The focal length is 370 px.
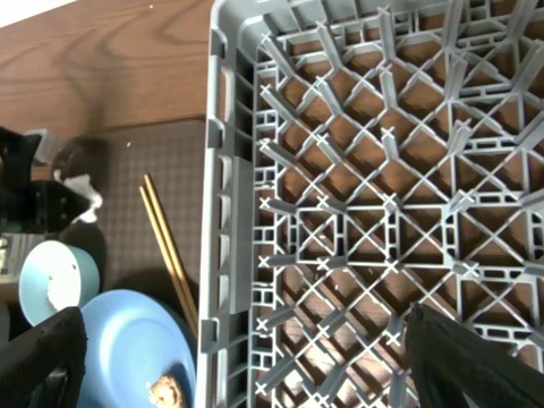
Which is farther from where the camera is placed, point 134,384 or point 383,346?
point 134,384

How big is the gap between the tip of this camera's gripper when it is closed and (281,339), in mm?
325

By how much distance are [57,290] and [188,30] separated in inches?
16.41

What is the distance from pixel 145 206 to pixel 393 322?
33.3 cm

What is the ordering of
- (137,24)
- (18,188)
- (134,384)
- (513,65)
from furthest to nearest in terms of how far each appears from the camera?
(137,24), (134,384), (18,188), (513,65)

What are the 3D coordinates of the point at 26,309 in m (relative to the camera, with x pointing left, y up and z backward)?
(0.342, -0.148, -0.489)

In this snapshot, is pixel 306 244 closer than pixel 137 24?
Yes

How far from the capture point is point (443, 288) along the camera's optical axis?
344 millimetres

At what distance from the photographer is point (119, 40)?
1.802 ft

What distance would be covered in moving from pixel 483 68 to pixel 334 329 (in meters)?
0.28

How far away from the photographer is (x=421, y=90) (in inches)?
14.68

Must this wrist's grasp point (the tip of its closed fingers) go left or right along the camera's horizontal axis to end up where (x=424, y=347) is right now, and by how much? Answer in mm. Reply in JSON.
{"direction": "right", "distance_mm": 40}

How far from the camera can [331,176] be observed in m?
0.40

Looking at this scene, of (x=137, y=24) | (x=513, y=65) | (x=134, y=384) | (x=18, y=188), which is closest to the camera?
(x=513, y=65)

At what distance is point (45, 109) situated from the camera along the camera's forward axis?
59.3cm

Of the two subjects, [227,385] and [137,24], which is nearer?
[227,385]

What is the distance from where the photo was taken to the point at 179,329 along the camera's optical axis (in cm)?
40.1

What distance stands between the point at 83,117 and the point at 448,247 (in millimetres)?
532

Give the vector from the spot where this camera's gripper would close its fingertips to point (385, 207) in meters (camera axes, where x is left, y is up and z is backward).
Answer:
(-0.116, 0.031, -0.268)

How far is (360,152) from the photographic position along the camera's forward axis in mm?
390

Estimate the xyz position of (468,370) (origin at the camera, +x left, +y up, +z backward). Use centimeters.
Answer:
(-3.6, -3.1, -7.0)

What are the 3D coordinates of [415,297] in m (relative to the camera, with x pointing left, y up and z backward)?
(-0.134, -0.088, -0.354)

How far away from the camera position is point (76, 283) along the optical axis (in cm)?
50.4

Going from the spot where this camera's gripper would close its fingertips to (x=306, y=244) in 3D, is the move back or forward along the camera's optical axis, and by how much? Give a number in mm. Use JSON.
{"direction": "forward", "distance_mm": 294}

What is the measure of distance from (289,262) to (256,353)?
0.11 m

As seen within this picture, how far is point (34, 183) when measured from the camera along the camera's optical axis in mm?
424

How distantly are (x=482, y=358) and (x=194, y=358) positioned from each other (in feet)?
1.27
